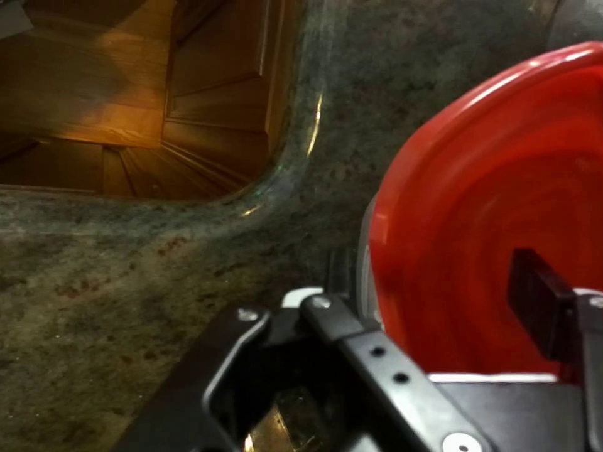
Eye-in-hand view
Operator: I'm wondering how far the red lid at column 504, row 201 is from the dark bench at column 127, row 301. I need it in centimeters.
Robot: Around 17.4 cm, point to point.
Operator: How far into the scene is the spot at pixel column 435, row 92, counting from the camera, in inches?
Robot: 10.2 in from the camera.
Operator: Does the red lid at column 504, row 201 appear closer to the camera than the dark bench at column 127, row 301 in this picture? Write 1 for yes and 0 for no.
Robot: 1
